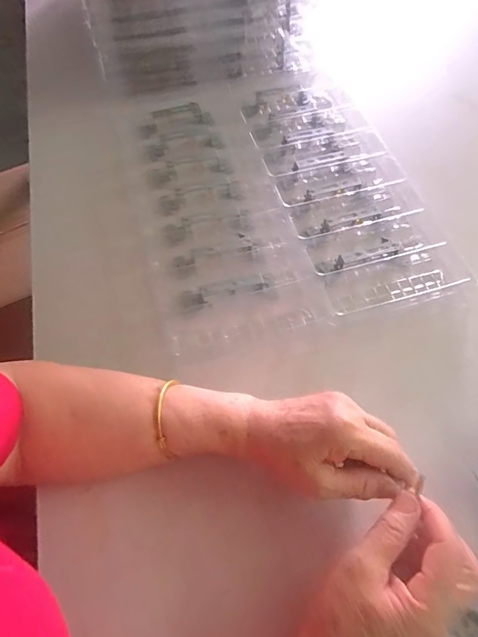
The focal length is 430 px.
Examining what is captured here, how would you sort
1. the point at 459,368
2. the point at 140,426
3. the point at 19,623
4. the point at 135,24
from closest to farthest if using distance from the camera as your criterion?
the point at 19,623 → the point at 140,426 → the point at 459,368 → the point at 135,24

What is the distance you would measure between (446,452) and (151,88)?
0.633m

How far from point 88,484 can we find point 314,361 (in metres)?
0.246

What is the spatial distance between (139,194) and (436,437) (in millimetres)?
454

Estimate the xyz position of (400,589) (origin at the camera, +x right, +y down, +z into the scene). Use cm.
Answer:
(10.7, 18.0, 29.3)

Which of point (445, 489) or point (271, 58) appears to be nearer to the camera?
point (445, 489)

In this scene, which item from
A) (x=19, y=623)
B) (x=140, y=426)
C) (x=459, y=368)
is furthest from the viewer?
(x=459, y=368)

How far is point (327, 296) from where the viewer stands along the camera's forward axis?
0.484 meters

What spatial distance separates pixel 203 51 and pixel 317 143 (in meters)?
0.222

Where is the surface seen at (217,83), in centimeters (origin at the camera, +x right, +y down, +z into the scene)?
(-3.4, -36.6, 66.6)

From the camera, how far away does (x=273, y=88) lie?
0.645 metres

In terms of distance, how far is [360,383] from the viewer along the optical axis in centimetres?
45.8

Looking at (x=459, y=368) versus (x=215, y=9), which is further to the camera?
(x=215, y=9)

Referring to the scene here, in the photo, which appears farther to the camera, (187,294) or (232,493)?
(187,294)

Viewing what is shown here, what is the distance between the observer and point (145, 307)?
482 mm

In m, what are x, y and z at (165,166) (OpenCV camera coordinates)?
(-0.100, -0.205, 0.582)

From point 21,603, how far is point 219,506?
16.7cm

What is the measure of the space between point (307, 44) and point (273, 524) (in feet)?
2.247

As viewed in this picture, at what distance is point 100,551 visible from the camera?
0.368 meters

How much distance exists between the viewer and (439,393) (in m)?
0.451

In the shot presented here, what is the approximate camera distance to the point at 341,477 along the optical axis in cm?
33.6

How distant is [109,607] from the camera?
352 mm

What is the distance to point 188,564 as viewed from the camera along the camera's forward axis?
36.1cm
